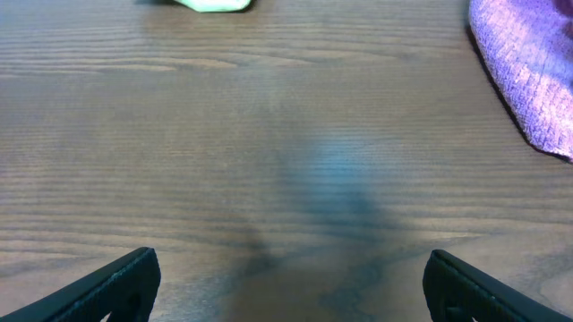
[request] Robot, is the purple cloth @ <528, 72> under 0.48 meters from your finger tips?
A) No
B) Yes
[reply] B
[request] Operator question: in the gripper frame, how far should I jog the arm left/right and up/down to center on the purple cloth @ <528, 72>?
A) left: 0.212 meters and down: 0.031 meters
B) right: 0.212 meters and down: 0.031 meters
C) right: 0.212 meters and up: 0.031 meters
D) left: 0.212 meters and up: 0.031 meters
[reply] C
